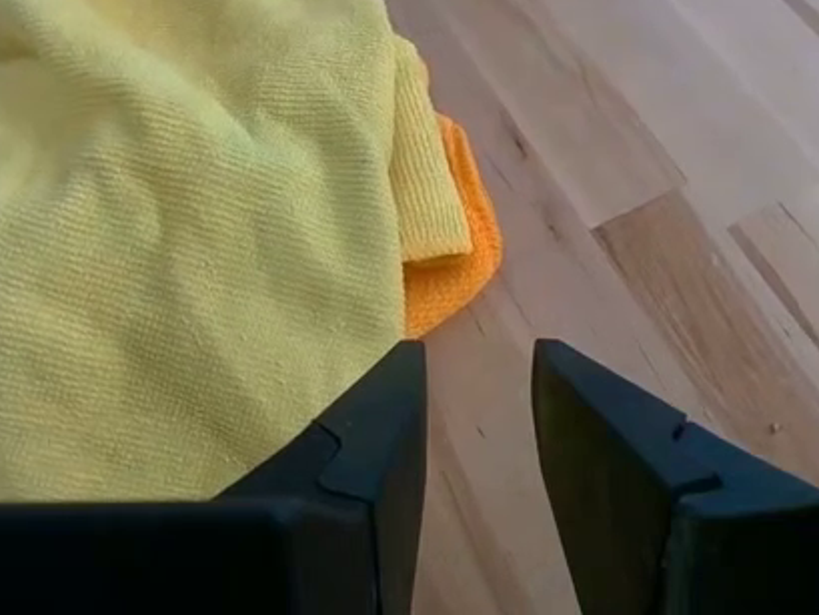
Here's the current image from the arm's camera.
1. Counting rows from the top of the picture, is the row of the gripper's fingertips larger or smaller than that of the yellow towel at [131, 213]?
Larger
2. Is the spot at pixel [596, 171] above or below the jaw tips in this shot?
Above
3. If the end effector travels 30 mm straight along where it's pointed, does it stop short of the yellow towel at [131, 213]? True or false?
True
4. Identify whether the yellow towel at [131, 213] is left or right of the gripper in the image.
Left
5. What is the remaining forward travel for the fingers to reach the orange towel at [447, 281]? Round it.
About 9 cm
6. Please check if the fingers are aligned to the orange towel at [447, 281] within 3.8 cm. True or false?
True
